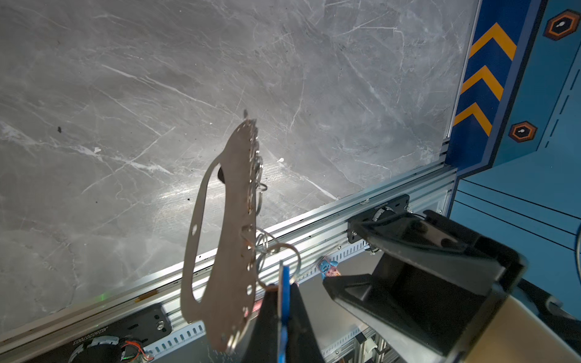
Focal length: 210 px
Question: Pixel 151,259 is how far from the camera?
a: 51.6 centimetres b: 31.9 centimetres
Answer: b

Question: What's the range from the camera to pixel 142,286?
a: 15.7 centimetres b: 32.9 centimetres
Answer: b

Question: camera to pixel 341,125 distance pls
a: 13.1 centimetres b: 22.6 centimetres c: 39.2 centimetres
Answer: c

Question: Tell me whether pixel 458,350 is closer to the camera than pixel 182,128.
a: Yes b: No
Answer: a

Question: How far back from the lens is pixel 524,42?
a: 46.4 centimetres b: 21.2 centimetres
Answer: a

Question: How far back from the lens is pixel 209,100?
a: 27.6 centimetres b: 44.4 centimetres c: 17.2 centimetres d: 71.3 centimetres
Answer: a

